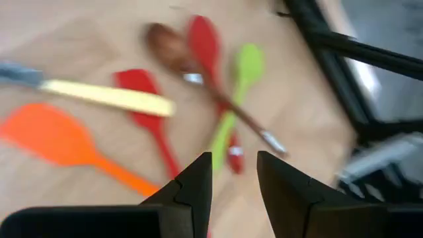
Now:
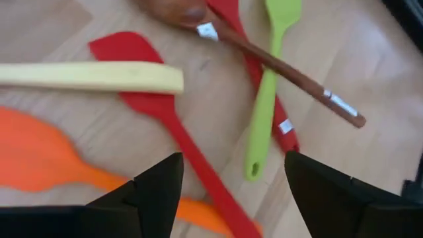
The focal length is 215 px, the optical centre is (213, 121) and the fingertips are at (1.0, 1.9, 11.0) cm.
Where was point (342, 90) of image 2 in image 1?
[282, 132]
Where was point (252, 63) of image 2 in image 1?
[221, 105]
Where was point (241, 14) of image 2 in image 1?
[221, 69]
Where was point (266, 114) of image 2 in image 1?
[222, 140]
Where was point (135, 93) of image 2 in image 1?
[139, 113]
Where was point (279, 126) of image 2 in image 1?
[231, 150]
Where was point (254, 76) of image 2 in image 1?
[219, 113]
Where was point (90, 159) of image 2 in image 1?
[102, 150]
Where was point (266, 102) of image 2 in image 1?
[224, 133]
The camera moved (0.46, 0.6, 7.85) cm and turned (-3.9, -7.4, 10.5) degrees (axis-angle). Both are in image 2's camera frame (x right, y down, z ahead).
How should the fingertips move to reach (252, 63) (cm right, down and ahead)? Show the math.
In image 1: (221, 105)
Lens distortion: small
With the camera's turn undone = (221, 105) rotated by (3.9, 7.4, -10.5) degrees = (245, 86)
Parallax in y = 86 - 63 = 23 px
Pixels from centre = 86 - 121 = -35 px
Depth = (focal length * move down - pixels from centre * move ahead) / parallax = (215 * 0.6 - (-35) * 7.85) / 23 = (129 - (-274.75)) / 23 = 403.75 / 23 = 17.6 cm
Right of the camera = (x - centre x) * depth / focal length = (252 - 213) * 17.6 / 215 = 3.2 cm
Down from the camera = (y - centre y) * depth / focal length = (63 - 121) * 17.6 / 215 = -4.7 cm
From the fingertips = (right, down, depth) - fingertips = (3.2, -4.7, 17.6) - (1.0, 1.9, 11.0) = (2.2, -6.6, 6.6) cm
Between the fingers? no
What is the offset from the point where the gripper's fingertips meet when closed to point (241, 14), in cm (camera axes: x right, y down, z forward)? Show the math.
In image 1: (221, 69)
Lens distortion: small
With the camera's turn undone = (221, 69) rotated by (3.9, 7.4, -10.5) degrees = (238, 49)
Parallax in y = 49 - 14 = 35 px
Pixels from centre = 49 - 121 = -72 px
Depth = (focal length * move down - pixels from centre * move ahead) / parallax = (215 * 0.6 - (-72) * 7.85) / 35 = (129 - (-565.2)) / 35 = 694.2 / 35 = 19.8 cm
Right of the camera = (x - centre x) * depth / focal length = (241 - 213) * 19.8 / 215 = 2.6 cm
Down from the camera = (y - centre y) * depth / focal length = (14 - 121) * 19.8 / 215 = -9.9 cm
From the fingertips = (right, down, depth) - fingertips = (2.6, -9.9, 19.8) - (1.0, 1.9, 11.0) = (1.6, -11.8, 8.8) cm
Between the fingers? no
